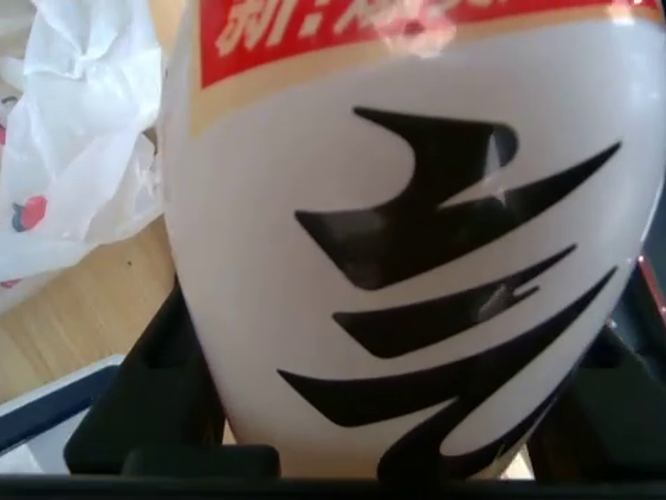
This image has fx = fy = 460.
[request] Roughly how far is pixel (x=53, y=290) from pixel (x=207, y=360) in the actual scene? Use inches. Just the number.
[reply] 8.9
[request] What is the distance between the camera and pixel (x=75, y=217)? Use inches. Just the number.
[reply] 9.4
[request] What distance is there between pixel (x=163, y=345) and pixel (x=214, y=329)? Use inches. Just the number.
[reply] 0.9
[request] If I'm looking through this camera, how far away is pixel (x=53, y=290)? Use inches. Just the number.
[reply] 10.1
[request] Distance of pixel (x=64, y=303) from camera < 4.8 in? Answer yes or no.
[reply] No.
[request] Checking: how far is pixel (x=518, y=403) from pixel (x=64, y=303)? Use inches. Just the number.
[reply] 10.4
[request] What's the camera depth reading for pixel (x=163, y=345)? Use inches. Just the number.
[reply] 3.3
